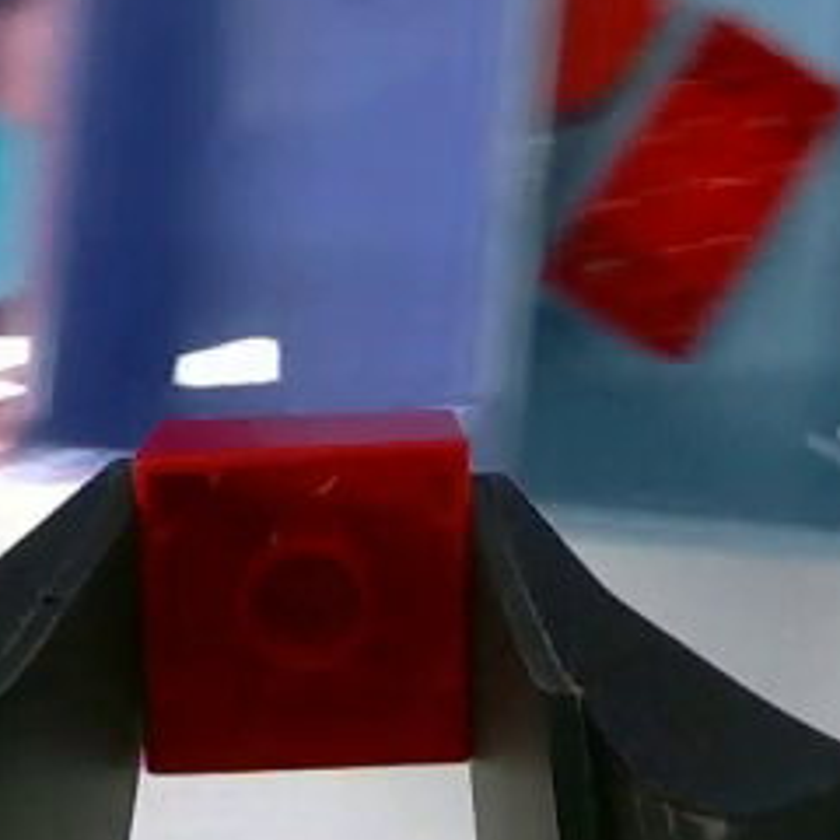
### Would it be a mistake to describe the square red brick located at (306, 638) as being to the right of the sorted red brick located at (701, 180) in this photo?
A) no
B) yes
B

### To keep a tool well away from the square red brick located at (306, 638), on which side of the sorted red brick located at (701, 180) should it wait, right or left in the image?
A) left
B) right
B

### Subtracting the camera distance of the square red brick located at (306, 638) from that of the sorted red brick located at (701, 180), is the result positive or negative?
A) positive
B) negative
A

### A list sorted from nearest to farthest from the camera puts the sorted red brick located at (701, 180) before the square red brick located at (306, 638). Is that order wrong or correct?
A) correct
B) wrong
B

